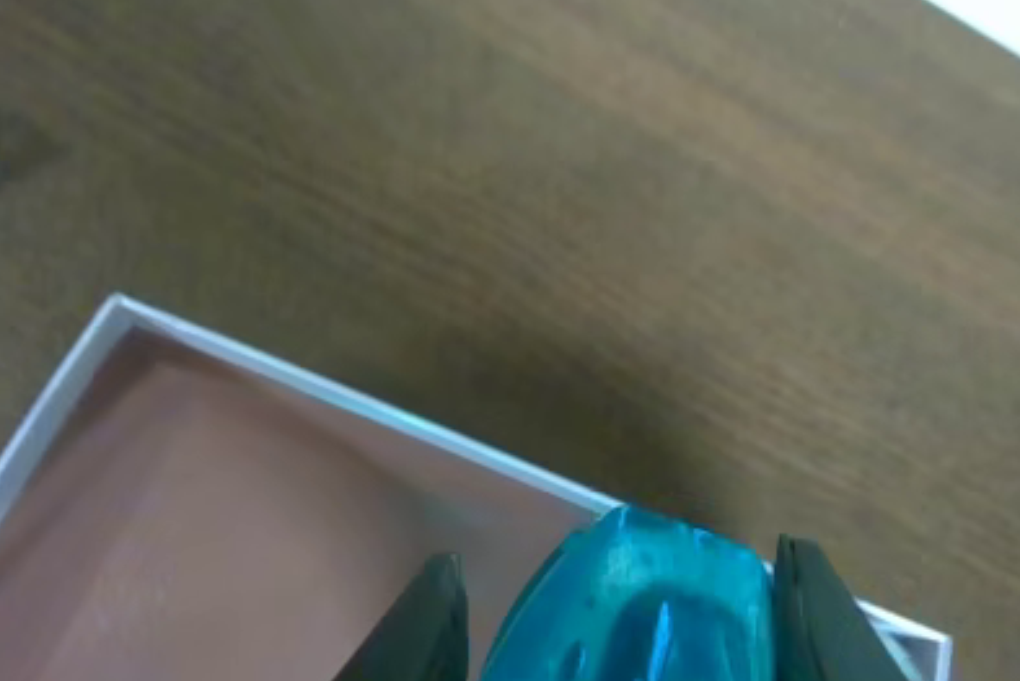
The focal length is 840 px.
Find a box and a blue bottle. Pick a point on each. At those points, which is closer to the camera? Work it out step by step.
Box: at (213, 511), depth: about 23.9 cm
Blue bottle: at (627, 674), depth: about 6.9 cm
Comparison: 6.9 < 23.9
Closer: blue bottle
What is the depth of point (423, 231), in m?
0.289
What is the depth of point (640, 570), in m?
0.077
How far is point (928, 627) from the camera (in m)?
0.280
